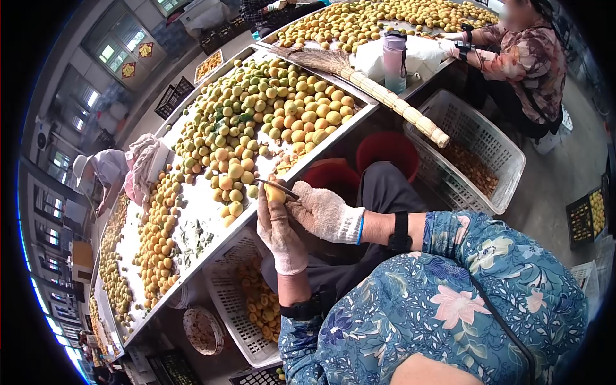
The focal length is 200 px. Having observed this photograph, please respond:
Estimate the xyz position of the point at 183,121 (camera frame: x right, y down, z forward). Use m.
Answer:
(-0.816, -0.402, 0.915)

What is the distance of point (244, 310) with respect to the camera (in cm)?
74.8

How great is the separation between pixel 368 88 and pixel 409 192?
0.33 m

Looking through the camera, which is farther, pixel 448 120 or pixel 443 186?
pixel 448 120

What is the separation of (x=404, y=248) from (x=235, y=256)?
80.1 cm

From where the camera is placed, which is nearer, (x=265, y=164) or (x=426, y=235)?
(x=426, y=235)

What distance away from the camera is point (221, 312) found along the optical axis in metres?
0.63

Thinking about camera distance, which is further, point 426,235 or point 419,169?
point 419,169

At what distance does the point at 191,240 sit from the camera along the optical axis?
2.041ft

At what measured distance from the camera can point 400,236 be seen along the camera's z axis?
27.8 cm

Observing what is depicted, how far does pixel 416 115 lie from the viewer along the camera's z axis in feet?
1.51

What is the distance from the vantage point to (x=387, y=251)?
12.03 inches

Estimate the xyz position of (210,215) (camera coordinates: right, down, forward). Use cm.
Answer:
(-39.4, 9.3, 62.5)

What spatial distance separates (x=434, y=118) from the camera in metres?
0.90

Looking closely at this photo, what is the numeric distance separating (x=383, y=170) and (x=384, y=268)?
289 millimetres

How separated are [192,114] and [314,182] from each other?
0.80 metres

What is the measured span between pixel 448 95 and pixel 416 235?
804 millimetres

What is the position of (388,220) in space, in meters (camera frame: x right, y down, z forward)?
(0.102, 0.048, 0.289)

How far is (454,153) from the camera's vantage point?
0.84m

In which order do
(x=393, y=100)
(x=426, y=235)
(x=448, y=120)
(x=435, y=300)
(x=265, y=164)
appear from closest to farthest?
1. (x=435, y=300)
2. (x=426, y=235)
3. (x=393, y=100)
4. (x=265, y=164)
5. (x=448, y=120)

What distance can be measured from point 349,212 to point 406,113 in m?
0.35

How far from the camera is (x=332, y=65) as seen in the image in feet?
1.98

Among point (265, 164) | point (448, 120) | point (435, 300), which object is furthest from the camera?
point (448, 120)
